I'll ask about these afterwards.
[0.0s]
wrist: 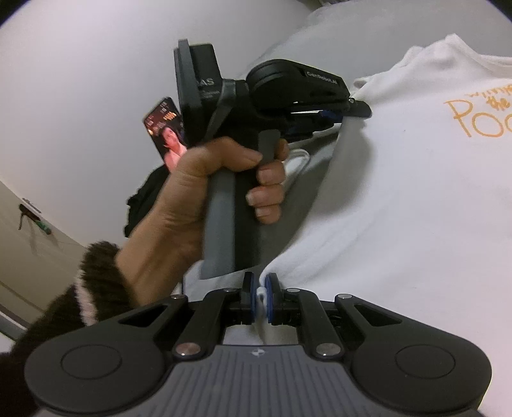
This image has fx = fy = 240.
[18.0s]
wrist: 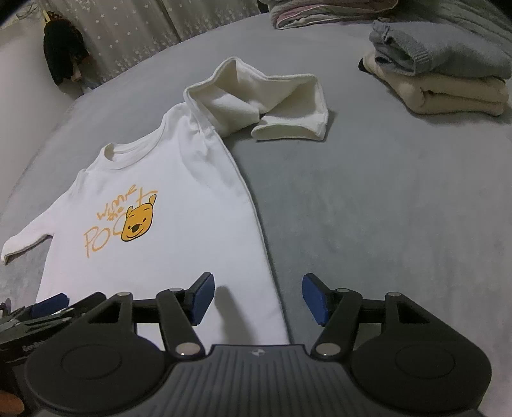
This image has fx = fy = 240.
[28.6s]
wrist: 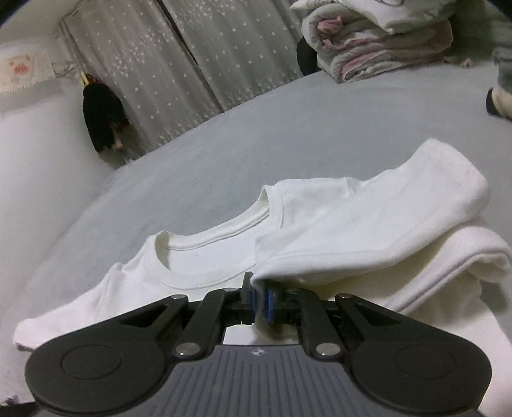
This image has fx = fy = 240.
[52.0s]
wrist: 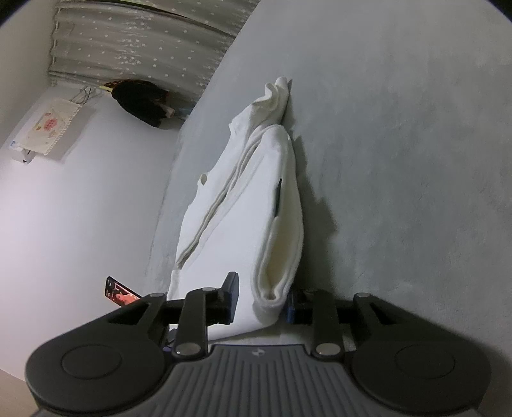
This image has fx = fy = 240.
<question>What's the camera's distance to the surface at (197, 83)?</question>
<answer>91.5 inches</answer>
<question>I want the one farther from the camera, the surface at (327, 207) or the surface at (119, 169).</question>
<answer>the surface at (119, 169)</answer>
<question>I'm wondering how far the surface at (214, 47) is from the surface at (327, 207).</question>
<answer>101.4 inches</answer>
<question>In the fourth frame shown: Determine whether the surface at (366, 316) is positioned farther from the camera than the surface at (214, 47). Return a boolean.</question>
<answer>false</answer>
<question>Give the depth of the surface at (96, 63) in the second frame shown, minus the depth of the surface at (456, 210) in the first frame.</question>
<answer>58.6 inches</answer>
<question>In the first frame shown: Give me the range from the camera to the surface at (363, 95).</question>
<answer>10.3 inches</answer>
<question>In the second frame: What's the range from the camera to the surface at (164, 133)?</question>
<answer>13.5 inches</answer>
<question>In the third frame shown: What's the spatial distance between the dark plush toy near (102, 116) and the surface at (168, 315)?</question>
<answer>102.7 inches</answer>
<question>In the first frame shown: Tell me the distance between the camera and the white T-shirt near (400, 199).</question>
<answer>7.2 inches</answer>
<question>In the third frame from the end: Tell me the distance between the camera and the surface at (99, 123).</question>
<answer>23.7 inches</answer>
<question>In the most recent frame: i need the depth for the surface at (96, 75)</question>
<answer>78.7 inches</answer>
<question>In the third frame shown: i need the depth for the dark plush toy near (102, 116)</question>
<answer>73.2 inches</answer>
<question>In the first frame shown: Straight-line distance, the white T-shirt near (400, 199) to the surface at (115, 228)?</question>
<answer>69.2 inches</answer>
